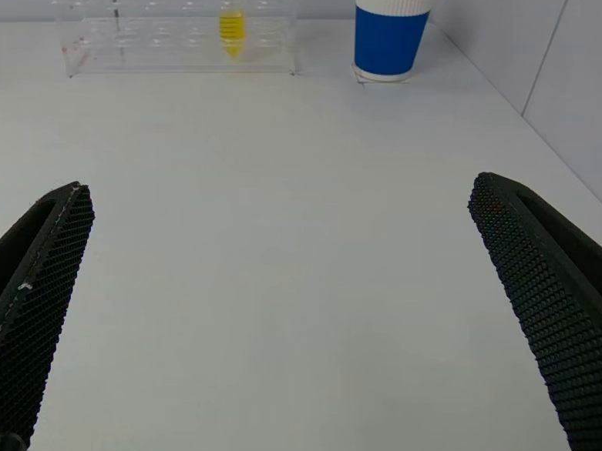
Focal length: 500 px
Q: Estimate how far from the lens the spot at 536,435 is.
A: 0.234 m
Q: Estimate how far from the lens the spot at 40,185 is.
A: 0.346 m
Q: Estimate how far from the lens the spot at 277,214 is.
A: 0.341 m
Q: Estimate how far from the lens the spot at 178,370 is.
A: 0.242 m
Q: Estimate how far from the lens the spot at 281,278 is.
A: 0.295 m
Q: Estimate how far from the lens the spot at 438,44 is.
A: 0.602 m
